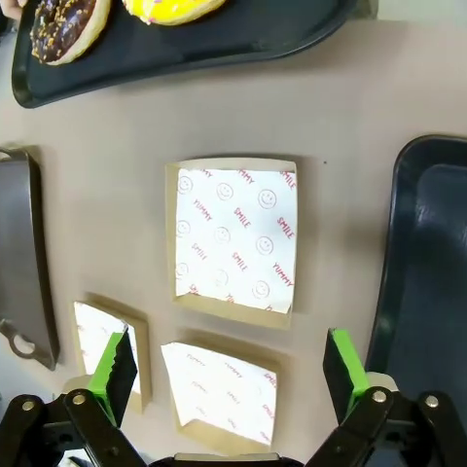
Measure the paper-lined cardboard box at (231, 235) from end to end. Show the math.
Real span: about 15.8 cm
Edges: (231, 158), (231, 318)
Span in pixels = 318 - 158 = 160 px
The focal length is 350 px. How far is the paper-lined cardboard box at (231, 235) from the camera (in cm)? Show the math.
Depth = focal length * real span / span in pixels = 350 * 15.8 / 160 = 34.6 cm
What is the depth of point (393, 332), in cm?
27.4
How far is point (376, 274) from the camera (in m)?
0.281
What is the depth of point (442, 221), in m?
0.239
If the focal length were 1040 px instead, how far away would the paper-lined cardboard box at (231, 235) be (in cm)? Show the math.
Depth = focal length * real span / span in pixels = 1040 * 15.8 / 160 = 102.7 cm
